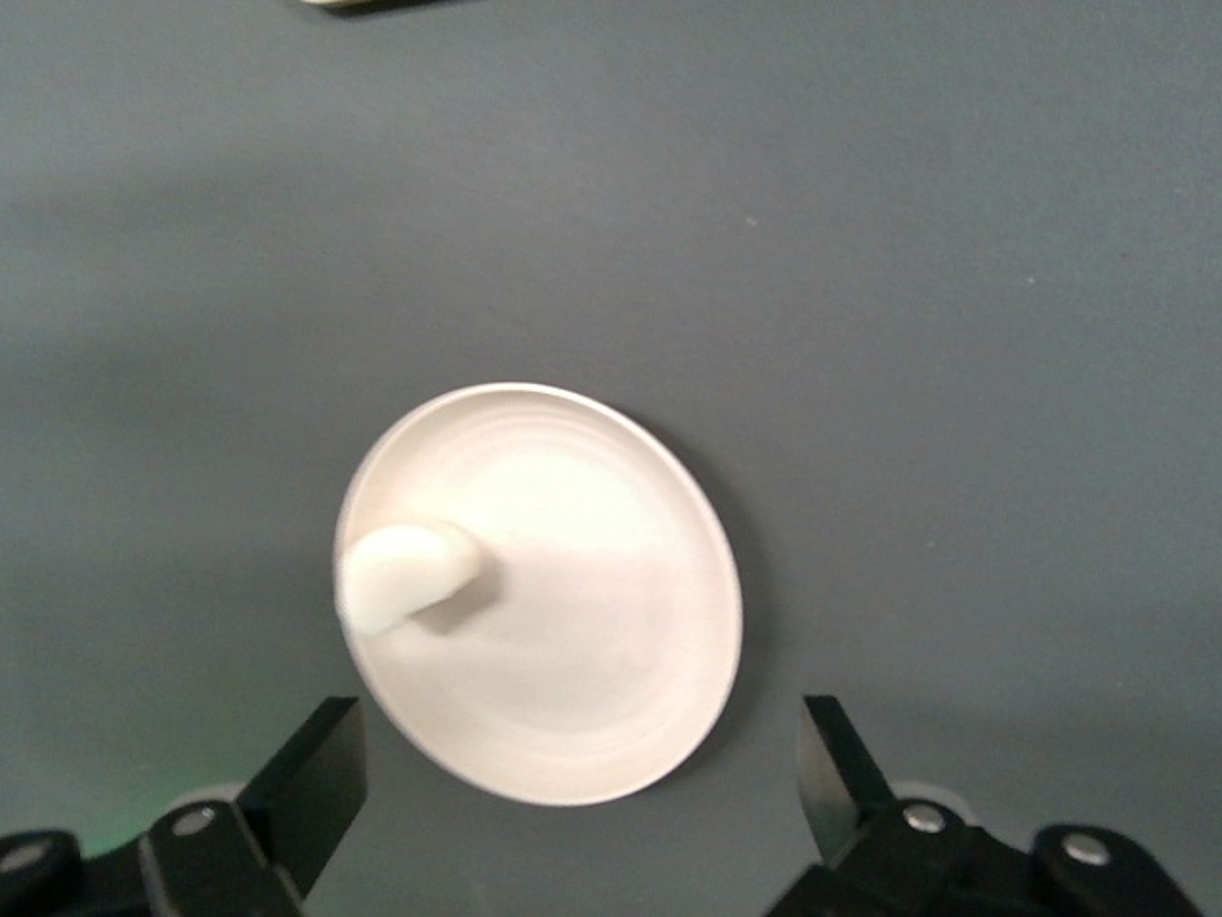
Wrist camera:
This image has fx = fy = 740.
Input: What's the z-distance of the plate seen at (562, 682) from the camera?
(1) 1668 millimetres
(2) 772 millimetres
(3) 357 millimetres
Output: (3)
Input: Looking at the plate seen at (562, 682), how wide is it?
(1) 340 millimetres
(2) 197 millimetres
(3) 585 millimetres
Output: (2)
